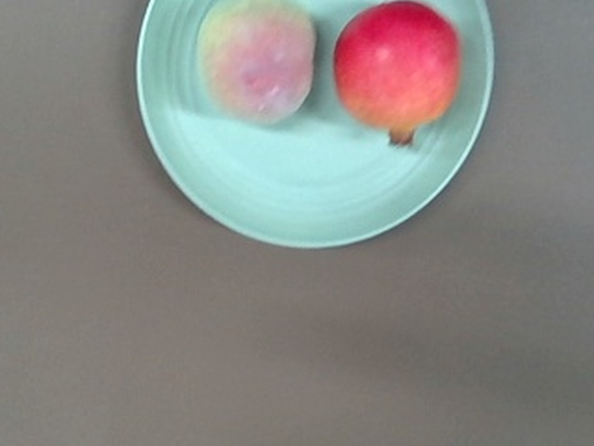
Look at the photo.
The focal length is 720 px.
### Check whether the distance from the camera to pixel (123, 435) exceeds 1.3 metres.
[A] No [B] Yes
A

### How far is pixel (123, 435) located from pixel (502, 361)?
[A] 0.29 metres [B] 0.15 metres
A

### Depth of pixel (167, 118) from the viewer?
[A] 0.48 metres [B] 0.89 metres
A

